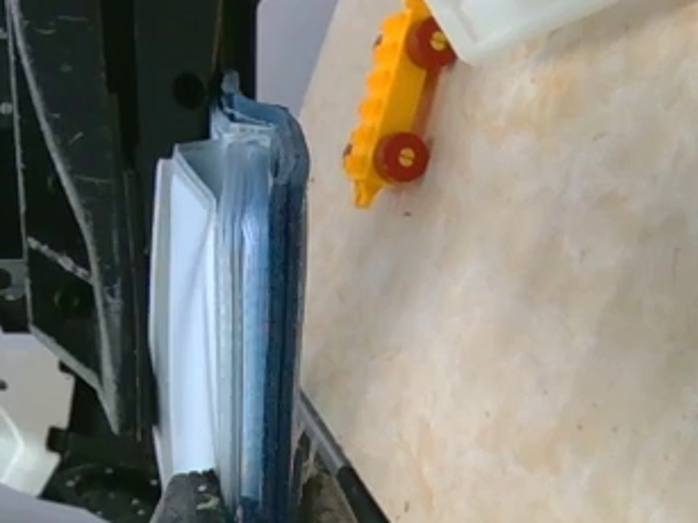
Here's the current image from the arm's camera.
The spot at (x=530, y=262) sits 0.426 metres from the camera.
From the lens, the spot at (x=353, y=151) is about 0.565 metres away.
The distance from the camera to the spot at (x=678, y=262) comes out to 0.342 metres.
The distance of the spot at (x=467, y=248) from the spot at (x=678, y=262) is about 0.148 metres.
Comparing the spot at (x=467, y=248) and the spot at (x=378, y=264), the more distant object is the spot at (x=378, y=264).
